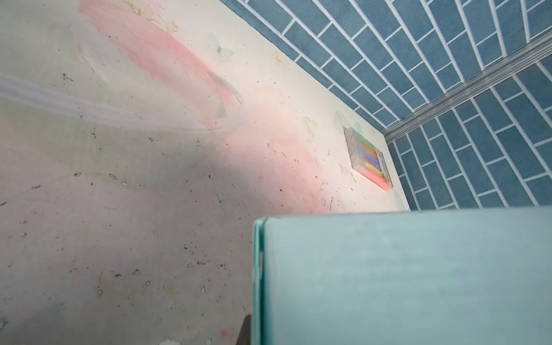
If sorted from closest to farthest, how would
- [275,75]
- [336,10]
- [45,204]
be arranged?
[45,204] < [275,75] < [336,10]

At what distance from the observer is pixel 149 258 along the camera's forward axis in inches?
6.42

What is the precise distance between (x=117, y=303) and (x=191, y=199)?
0.09 m

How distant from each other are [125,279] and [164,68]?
0.21 m

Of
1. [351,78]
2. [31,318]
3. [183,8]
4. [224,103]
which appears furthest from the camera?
[351,78]

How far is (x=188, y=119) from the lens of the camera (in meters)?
0.25

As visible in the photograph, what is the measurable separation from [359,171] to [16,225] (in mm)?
501

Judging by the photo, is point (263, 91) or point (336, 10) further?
point (336, 10)

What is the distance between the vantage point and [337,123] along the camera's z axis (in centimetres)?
53.6

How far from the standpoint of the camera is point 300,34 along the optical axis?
1.666 ft

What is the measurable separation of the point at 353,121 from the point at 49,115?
0.59 meters

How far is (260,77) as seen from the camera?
38.6 centimetres

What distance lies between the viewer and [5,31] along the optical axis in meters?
0.16

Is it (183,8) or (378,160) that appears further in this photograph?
(378,160)

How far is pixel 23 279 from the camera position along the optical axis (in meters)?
0.12

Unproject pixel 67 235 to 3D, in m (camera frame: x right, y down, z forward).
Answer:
(-0.134, 0.038, 0.136)

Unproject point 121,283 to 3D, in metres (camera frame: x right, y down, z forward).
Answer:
(-0.105, 0.070, 0.145)

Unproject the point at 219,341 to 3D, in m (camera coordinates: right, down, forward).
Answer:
(-0.045, 0.126, 0.171)

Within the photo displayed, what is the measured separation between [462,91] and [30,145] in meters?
0.88

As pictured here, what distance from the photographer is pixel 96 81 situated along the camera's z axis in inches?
7.66

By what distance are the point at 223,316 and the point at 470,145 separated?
2.453 ft

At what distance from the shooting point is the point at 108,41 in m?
0.22

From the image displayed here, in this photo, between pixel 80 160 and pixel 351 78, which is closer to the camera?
pixel 80 160
